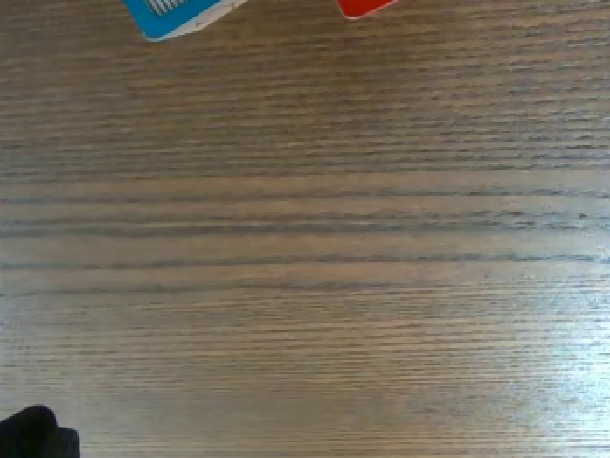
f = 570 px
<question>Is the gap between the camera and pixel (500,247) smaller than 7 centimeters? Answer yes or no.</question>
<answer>No</answer>
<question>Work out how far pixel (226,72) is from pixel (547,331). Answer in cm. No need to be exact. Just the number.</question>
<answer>12</answer>
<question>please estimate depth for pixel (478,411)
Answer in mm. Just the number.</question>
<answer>186</answer>
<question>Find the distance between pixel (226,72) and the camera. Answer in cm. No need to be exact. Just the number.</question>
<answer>15</answer>
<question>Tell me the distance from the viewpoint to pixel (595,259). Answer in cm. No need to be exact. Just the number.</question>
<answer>16</answer>
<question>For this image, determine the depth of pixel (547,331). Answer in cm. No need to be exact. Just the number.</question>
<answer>17</answer>
